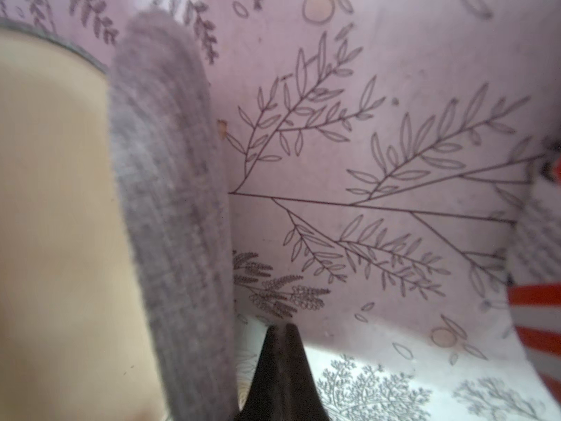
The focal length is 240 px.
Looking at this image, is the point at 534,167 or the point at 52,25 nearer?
the point at 534,167

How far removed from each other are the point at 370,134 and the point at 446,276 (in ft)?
0.16

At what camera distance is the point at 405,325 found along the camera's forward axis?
0.279 feet

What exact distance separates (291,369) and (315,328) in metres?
0.03

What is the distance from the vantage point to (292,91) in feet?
0.23

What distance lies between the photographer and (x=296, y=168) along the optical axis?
78 mm

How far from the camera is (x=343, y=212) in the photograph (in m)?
0.08

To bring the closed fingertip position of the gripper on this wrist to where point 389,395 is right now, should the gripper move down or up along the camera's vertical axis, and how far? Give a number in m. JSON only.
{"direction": "down", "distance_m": 0.021}

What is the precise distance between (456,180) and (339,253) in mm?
40

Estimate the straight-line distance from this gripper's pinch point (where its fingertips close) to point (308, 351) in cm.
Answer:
1.4

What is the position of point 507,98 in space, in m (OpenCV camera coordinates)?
(0.054, -0.025, 0.056)

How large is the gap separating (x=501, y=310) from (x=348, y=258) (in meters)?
0.05

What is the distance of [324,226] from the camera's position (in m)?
0.08

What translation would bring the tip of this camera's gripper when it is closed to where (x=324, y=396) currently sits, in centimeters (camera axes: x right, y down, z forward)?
(1.9, 2.9, 1.2)

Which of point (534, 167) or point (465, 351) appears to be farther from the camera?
point (465, 351)

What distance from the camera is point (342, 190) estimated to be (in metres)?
0.08

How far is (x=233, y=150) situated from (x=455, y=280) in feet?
0.27

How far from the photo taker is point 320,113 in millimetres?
70

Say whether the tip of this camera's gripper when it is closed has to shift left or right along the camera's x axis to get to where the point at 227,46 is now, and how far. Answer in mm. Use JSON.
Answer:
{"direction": "left", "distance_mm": 17}

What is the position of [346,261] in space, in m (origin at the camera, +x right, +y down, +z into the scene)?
(0.024, 0.017, 0.084)

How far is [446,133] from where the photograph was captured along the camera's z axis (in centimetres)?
6.1

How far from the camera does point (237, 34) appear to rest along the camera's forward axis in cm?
7.0

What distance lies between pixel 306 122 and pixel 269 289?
63 mm

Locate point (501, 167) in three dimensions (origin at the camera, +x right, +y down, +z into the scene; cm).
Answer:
(5.7, -1.0, 6.0)
